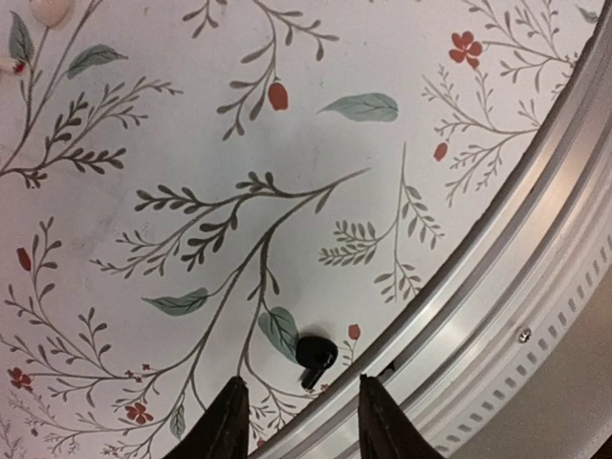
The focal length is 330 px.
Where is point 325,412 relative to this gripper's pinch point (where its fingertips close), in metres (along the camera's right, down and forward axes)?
(0.011, 0.046, 0.058)

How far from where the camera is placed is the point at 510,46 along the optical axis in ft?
0.391

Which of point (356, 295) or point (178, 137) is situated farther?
point (356, 295)

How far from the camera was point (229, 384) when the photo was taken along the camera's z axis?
0.278 feet

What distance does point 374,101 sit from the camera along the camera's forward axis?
118 mm

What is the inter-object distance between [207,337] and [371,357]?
7.8 cm

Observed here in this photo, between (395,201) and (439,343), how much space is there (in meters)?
0.081

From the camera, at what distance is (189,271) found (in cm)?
12.3

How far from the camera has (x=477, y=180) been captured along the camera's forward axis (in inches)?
5.21

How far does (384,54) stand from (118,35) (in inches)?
4.10

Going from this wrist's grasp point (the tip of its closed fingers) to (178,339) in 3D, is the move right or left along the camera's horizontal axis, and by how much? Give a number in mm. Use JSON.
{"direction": "left", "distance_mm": 55}

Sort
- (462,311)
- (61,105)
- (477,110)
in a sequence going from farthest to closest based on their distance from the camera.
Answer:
1. (462,311)
2. (477,110)
3. (61,105)

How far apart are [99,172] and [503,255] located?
18.7cm

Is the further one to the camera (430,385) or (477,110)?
(430,385)

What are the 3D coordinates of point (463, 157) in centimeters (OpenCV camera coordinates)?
(7.0, -3.0, 12.9)

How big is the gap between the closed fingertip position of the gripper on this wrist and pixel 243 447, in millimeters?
26

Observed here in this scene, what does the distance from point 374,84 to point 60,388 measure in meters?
0.214

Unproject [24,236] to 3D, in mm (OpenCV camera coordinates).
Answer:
(-123, 5, 108)

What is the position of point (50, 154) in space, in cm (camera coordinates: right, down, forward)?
(-10.2, -2.9, 10.3)

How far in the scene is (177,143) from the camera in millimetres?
111

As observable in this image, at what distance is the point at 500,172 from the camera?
13.3 centimetres

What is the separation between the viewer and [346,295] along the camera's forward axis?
0.136 m

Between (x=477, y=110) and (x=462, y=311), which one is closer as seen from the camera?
(x=477, y=110)

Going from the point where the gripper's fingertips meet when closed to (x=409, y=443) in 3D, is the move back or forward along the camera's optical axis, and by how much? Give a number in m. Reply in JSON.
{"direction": "back", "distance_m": 0.036}

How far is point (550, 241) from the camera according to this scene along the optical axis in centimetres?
15.0

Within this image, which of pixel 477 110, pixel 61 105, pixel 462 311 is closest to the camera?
pixel 61 105

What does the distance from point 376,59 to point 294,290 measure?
0.098 metres
